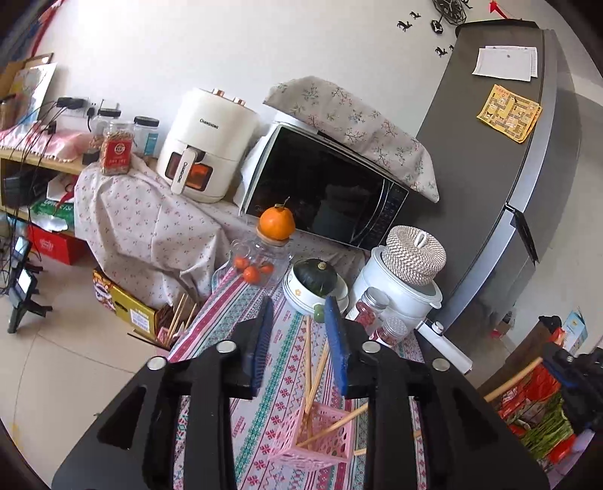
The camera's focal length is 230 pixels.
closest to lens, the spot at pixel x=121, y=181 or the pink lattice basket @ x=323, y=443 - the pink lattice basket @ x=323, y=443
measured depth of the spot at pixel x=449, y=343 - 48.1 centimetres
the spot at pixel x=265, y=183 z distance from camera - 55.4 centimetres
